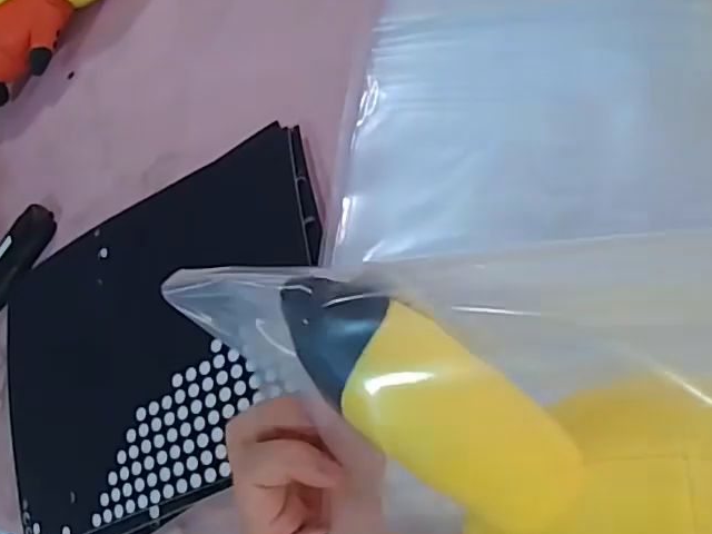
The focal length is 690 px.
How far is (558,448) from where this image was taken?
21.1 cm

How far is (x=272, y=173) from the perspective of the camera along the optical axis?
548 millimetres

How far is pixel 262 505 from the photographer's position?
0.261 metres

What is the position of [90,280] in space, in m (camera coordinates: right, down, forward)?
(-0.242, 0.003, 0.581)

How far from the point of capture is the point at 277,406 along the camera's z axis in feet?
0.919

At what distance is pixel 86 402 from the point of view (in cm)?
53.4

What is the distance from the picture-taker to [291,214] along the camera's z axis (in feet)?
1.707

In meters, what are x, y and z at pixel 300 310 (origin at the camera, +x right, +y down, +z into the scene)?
(-0.018, 0.013, 0.213)

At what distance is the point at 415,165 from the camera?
0.514 m

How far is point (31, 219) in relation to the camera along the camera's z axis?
63.6cm

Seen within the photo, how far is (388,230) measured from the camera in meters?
0.492
